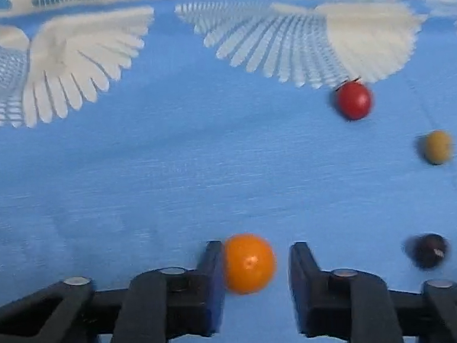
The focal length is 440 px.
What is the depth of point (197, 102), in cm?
36.6
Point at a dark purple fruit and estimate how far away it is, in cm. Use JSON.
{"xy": [427, 250], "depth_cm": 30.1}
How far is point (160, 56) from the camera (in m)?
0.388
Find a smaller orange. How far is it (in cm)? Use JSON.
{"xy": [250, 264], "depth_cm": 24.0}
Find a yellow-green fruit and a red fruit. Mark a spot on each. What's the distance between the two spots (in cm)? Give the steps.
Yellow-green fruit: at (435, 147), depth ≈ 35.3 cm
Red fruit: at (354, 101), depth ≈ 36.9 cm
Difference in the image plane ≈ 7.9 cm
Depth difference = 36.9 - 35.3 = 1.6 cm
Straight-line distance = √(difference in the image plane² + depth difference²) = √(7.9² + 1.6²) = 8.1 cm
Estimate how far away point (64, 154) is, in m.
0.320
